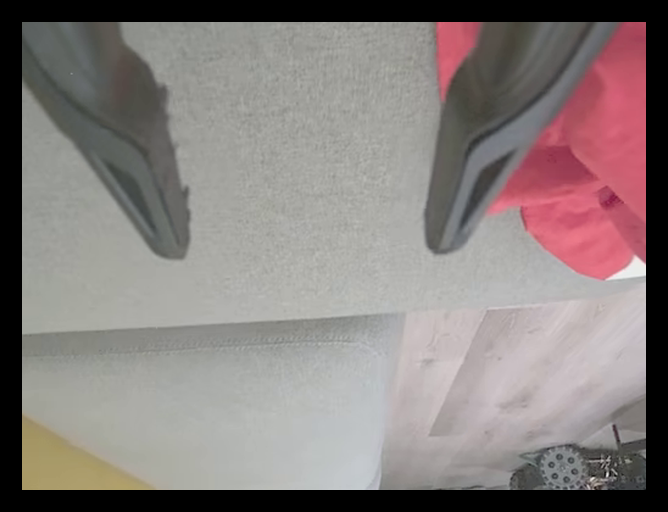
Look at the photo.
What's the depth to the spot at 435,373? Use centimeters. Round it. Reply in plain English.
The spot at 435,373 sits about 176 cm away.

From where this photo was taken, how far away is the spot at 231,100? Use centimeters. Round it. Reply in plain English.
It's 30 cm away.

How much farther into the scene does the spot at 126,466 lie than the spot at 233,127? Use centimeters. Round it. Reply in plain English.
My estimate is 82 cm.

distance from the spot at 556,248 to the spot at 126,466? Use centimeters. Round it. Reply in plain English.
About 102 cm apart.

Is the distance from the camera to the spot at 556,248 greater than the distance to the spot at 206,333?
no

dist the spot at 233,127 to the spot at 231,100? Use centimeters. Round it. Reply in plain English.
Around 2 cm, point to point.

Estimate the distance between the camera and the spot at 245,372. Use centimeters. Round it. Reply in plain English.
About 71 cm.

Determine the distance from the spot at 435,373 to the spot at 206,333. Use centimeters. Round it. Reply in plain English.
119 cm

